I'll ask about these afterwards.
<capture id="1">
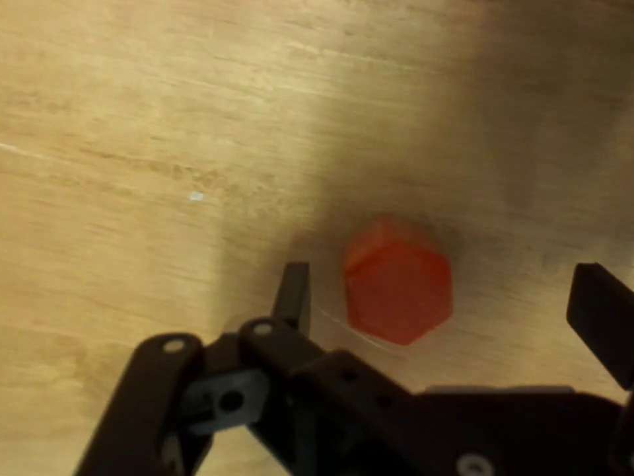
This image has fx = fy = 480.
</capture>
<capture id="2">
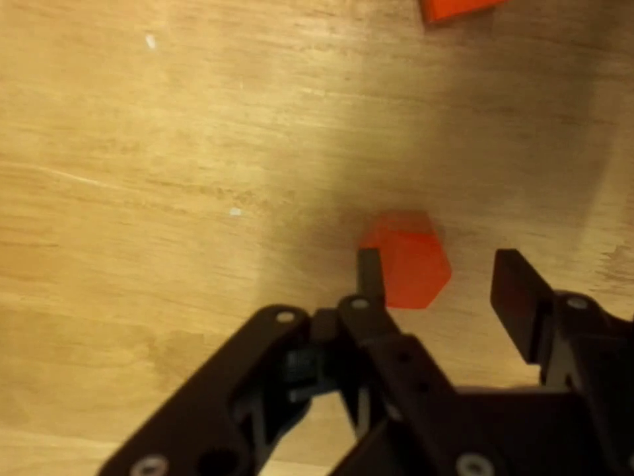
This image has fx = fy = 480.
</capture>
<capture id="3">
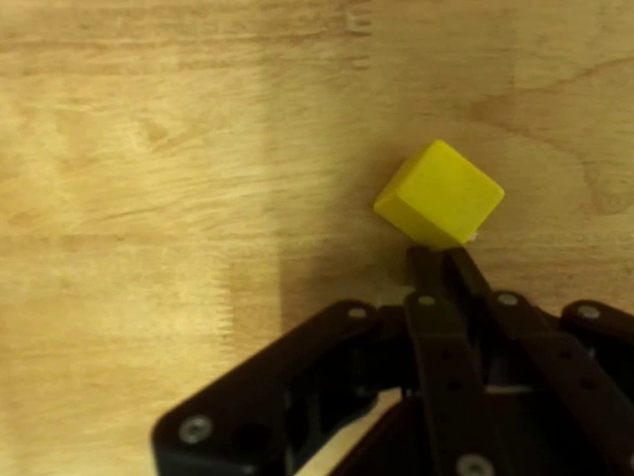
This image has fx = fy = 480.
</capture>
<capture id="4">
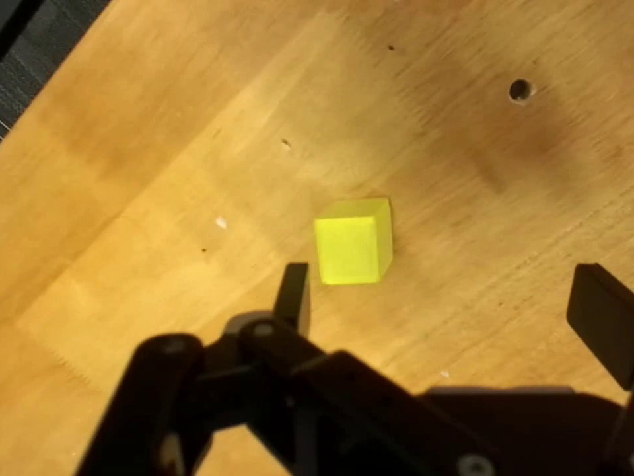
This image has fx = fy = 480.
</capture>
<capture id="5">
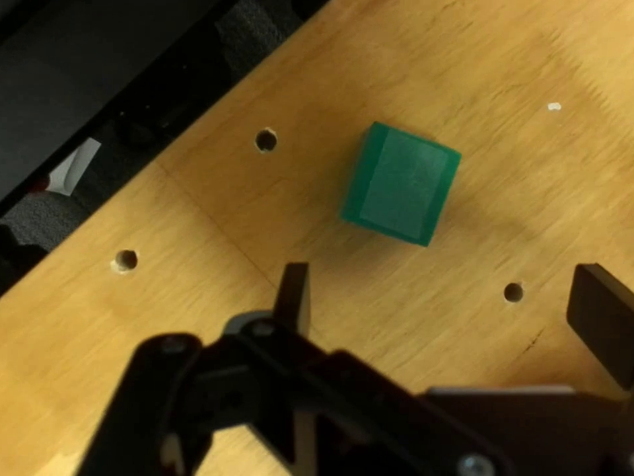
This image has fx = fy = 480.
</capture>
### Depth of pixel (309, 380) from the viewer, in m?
0.089

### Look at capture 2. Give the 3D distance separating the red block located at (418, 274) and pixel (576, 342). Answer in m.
0.092

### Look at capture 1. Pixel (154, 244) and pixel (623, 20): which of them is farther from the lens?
pixel (154, 244)

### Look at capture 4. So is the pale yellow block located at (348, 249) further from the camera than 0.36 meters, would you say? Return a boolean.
False

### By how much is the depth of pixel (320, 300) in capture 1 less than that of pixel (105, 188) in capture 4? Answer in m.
0.077

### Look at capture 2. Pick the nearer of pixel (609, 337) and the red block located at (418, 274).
pixel (609, 337)

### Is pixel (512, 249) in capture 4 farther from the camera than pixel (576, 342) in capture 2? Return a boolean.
True

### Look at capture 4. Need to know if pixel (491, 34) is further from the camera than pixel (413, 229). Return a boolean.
False

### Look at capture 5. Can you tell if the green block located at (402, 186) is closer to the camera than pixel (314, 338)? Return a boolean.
True

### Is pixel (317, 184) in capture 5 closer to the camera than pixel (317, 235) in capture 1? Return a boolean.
False

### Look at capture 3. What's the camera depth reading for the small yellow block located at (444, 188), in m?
0.142

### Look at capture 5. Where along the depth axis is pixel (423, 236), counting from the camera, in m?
0.192

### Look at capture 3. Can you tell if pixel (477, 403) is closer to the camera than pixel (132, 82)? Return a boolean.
True

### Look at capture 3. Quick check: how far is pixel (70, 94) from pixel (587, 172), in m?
0.173

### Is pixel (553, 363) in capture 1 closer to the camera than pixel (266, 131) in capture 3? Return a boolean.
False

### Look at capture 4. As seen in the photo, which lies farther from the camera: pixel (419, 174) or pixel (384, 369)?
pixel (384, 369)

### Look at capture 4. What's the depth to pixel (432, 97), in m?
0.218

